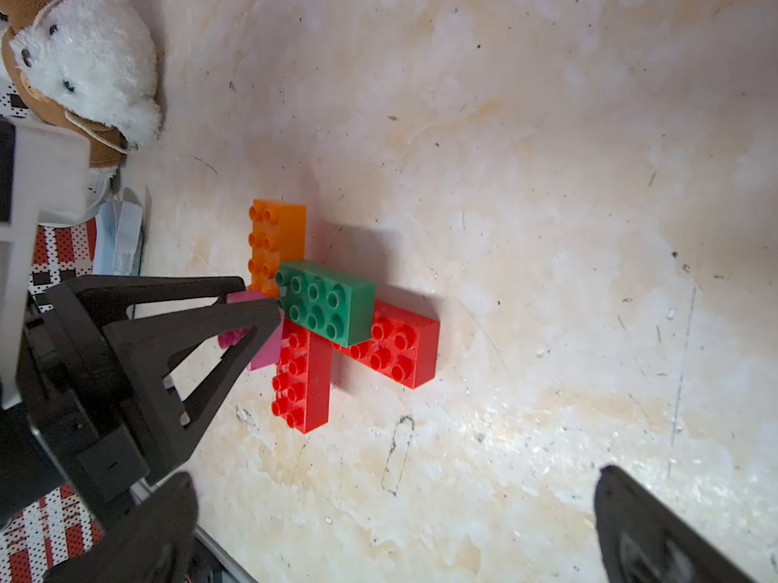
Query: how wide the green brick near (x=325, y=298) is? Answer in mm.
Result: 34 mm
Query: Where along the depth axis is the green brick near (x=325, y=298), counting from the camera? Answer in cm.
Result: 22.0 cm
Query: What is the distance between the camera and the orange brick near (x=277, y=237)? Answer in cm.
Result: 24.9 cm
